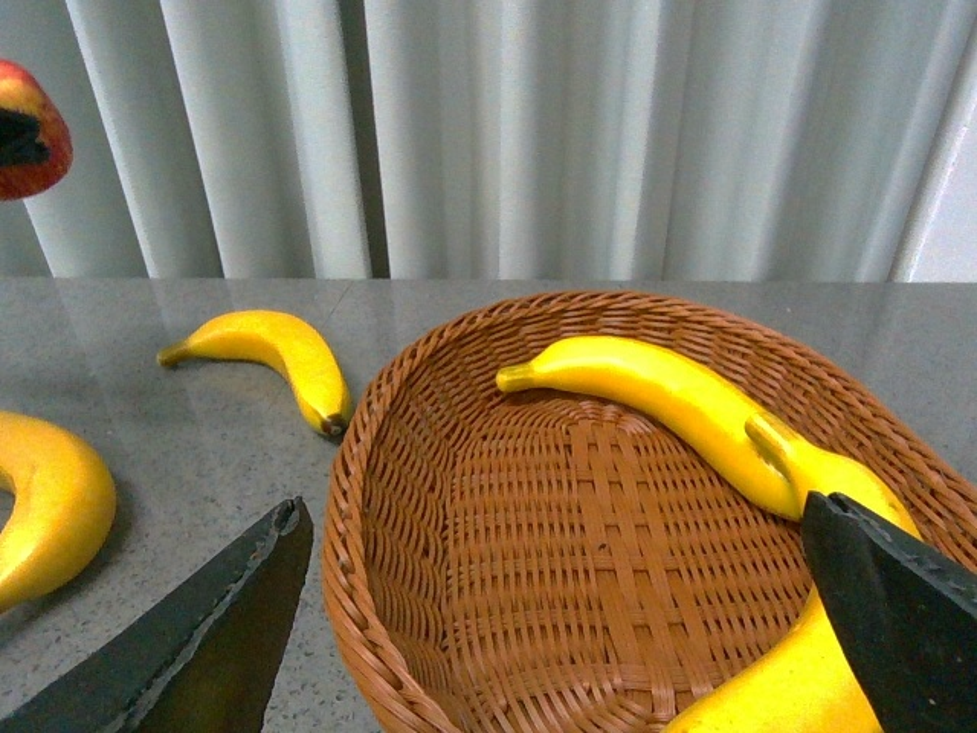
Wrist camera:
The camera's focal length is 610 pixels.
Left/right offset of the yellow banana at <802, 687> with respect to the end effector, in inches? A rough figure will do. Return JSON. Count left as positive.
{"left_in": -3}
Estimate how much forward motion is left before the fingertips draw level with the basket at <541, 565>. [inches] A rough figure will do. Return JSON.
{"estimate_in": 5}
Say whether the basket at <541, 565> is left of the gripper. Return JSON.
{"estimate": false}
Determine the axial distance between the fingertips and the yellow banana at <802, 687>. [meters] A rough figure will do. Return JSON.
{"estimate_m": 0.03}
